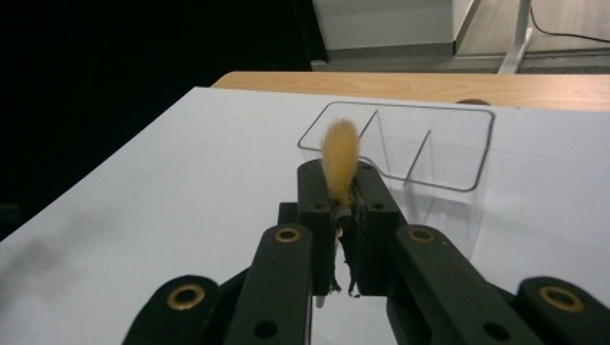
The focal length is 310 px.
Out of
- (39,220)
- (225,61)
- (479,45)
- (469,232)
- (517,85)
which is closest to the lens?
(469,232)

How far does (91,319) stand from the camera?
0.32 meters

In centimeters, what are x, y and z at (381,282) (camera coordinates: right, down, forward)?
(2.0, 2.9, 8.2)

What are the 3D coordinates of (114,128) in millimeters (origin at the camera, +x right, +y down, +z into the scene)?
(-611, -140, 1000)

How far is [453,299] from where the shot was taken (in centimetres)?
5.3

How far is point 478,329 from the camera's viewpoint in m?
0.05

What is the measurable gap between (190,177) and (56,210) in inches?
9.60

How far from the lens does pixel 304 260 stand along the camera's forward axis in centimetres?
6.5

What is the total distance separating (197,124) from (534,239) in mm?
499

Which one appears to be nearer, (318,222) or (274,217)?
(318,222)

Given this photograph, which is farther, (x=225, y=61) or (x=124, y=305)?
(x=225, y=61)

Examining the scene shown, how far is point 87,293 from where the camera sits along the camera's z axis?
0.35 m

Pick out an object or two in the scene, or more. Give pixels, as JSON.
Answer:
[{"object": "brush", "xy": [338, 153]}, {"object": "clear organizer", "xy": [433, 148]}]

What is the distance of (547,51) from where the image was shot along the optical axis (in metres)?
1.46

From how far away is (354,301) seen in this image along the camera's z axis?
0.821 ft

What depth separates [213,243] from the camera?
0.34 metres

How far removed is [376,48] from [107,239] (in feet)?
5.96

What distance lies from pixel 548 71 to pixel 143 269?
1721 mm
